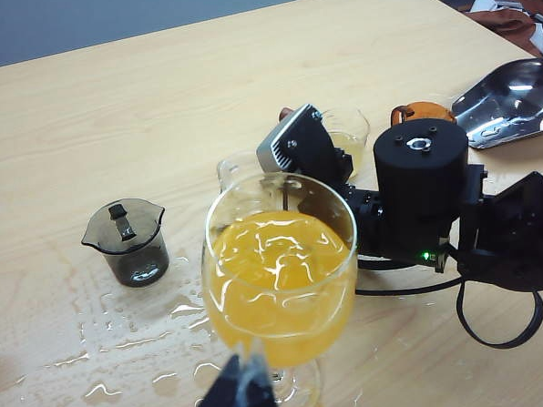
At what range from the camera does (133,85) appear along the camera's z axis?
58.7 centimetres

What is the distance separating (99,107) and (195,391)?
1.286ft

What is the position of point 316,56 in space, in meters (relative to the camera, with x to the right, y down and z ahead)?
(0.070, -0.227, 0.643)

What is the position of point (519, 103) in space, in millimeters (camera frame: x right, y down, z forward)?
(331, -134, 547)

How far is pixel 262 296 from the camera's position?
17.9 centimetres

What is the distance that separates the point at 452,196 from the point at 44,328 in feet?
1.11

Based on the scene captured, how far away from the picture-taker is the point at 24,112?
543mm

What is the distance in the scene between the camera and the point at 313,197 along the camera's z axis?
220 millimetres

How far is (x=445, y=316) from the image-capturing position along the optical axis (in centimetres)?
36.2

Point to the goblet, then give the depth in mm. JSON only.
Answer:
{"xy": [281, 261], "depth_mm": 200}

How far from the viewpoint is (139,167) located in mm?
480

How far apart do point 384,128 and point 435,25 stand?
0.32m

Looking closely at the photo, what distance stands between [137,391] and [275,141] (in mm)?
219

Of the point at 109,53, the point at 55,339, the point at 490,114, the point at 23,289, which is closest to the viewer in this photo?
the point at 55,339

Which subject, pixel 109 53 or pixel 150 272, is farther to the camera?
pixel 109 53

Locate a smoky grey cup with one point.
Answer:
(128,241)

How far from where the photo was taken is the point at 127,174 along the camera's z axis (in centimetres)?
47.3

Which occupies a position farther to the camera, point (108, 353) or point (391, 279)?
point (391, 279)

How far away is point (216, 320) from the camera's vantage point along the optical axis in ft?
0.63
